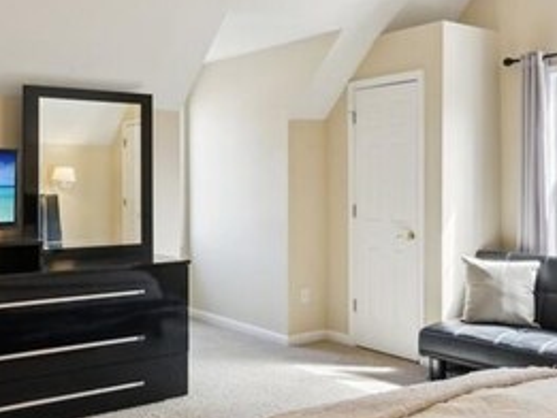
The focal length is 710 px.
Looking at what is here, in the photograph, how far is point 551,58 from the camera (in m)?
4.86

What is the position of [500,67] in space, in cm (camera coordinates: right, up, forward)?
(157, 102, 523)

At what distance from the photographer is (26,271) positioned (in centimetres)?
370

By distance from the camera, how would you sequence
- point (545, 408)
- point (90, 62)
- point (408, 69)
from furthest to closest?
1. point (408, 69)
2. point (90, 62)
3. point (545, 408)

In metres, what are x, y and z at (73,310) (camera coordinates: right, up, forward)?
(-1.11, -0.54, 3.73)

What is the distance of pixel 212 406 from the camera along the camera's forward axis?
4032 millimetres

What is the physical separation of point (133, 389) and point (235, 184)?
99.3 inches

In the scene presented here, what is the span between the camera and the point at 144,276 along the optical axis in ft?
13.1

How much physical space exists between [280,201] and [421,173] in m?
1.17

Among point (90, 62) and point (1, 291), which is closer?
point (1, 291)

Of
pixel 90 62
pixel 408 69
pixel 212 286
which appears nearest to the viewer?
pixel 90 62

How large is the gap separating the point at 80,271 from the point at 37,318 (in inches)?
13.2

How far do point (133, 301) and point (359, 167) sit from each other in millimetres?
2273

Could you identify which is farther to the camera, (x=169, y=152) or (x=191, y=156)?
(x=191, y=156)

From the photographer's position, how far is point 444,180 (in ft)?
16.0

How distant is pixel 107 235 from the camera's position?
14.3 ft

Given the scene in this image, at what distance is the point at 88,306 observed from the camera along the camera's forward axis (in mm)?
3781

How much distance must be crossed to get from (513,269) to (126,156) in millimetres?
2532

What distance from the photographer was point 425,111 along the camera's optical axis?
197 inches

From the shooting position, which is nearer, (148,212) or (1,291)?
(1,291)

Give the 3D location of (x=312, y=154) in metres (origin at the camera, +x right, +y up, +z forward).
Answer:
(0.26, 0.44, 5.76)

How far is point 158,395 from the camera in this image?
160 inches

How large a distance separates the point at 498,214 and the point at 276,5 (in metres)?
2.18
